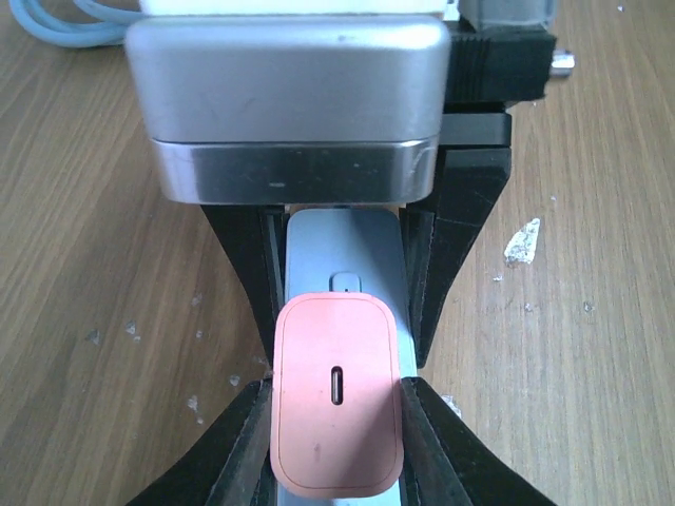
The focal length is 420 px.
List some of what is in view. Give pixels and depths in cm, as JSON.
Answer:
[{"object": "plug", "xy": [338, 405], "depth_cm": 8.6}]

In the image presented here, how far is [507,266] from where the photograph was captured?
0.193 metres

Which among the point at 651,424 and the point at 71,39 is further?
the point at 71,39

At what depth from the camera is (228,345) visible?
17.4cm

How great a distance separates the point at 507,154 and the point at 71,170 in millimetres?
203

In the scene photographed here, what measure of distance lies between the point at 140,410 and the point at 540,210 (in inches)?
7.98

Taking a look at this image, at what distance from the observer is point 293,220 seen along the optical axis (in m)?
0.138

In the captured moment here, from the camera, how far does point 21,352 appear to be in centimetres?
16.9

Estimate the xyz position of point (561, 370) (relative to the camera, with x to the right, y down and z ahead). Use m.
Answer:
(0.096, 0.048, 0.174)

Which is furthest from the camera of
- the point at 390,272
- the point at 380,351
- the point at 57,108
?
the point at 57,108

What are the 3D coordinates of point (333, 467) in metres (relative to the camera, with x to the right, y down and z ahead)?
(0.000, 0.041, 0.081)

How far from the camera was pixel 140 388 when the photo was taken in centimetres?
16.6

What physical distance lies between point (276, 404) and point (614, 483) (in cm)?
15.1

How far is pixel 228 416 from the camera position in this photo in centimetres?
7.4

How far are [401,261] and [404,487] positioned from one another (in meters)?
0.071

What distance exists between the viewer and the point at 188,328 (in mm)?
176

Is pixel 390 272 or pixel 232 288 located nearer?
pixel 390 272

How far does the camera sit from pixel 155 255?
0.189 m
